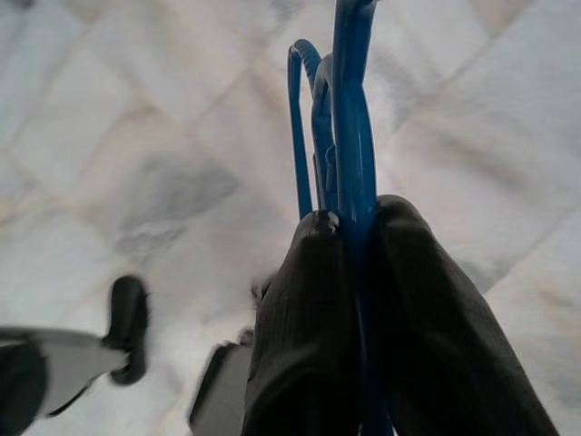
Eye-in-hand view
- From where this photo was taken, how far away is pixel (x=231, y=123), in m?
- 0.680 meters
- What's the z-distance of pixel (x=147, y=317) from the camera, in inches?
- 26.8 inches
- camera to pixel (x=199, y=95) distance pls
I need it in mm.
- 681 millimeters
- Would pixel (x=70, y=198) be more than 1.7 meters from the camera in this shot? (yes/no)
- no
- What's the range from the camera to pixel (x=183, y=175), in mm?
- 681 millimeters
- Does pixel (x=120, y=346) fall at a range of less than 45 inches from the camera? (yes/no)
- yes
